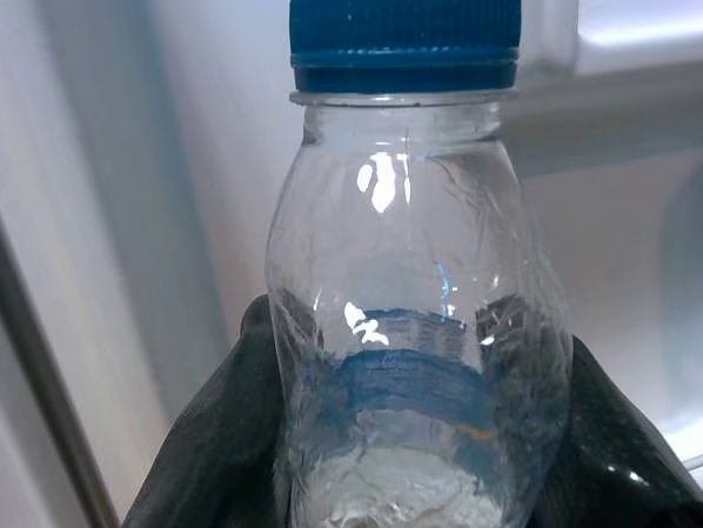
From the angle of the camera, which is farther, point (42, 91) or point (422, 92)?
point (42, 91)

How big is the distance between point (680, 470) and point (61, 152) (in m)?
0.152

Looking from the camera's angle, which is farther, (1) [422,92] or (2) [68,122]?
(2) [68,122]

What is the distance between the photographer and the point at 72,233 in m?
0.144

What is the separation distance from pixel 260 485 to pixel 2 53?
120 millimetres

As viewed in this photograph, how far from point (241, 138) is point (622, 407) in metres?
0.126

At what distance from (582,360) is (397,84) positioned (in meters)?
0.048

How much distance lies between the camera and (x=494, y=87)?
0.063m

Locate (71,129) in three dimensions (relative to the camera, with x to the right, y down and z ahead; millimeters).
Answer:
(-76, -36, 131)

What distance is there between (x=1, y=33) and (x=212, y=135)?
53 millimetres

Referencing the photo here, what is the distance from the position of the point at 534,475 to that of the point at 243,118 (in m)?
0.126

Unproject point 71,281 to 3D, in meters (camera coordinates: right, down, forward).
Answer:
(-0.087, 0.006, 0.150)

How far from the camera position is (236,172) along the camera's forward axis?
15.2cm

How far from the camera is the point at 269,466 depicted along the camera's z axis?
0.211 feet

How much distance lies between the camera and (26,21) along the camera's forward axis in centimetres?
11.7

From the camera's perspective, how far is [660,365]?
232 mm

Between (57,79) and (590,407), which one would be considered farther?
(57,79)

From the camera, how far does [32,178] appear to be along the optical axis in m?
0.134

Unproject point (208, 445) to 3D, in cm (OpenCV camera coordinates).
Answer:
(-1.8, 2.3, 6.0)

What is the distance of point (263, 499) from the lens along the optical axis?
6.6 cm

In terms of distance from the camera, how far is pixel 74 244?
5.72 inches
